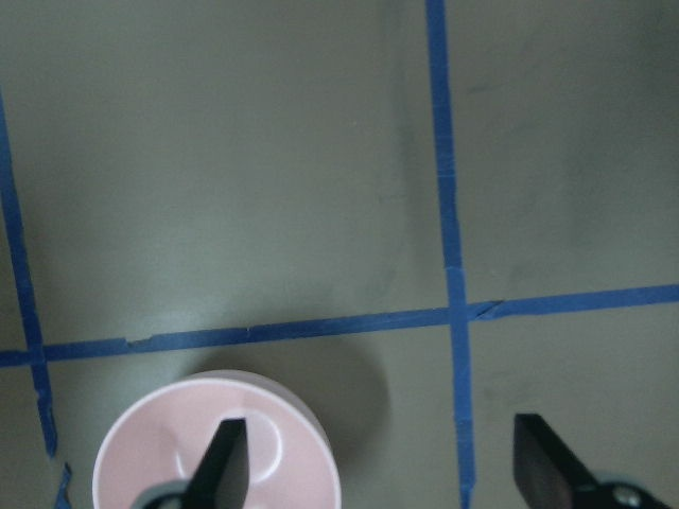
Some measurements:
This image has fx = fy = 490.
distance camera point (423, 320)
Roughly is fine. Answer: 28cm
Measure point (615, 97) to point (277, 306), straight line. Roughly is fine. Answer: 21cm
Let me check the distance from point (528, 69) to point (444, 356). Roughly is fine. Answer: 16cm
